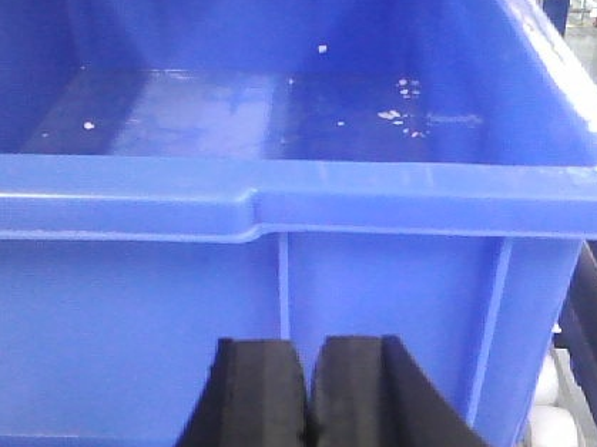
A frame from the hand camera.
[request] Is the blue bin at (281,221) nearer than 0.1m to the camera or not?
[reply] no
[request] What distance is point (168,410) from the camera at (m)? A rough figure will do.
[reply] ~0.27m
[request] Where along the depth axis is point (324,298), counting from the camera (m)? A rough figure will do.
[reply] ~0.24m
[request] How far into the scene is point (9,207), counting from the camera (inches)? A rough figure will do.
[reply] ~8in
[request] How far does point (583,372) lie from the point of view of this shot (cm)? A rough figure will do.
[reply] ~37cm
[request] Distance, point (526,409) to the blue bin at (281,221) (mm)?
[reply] ~140mm
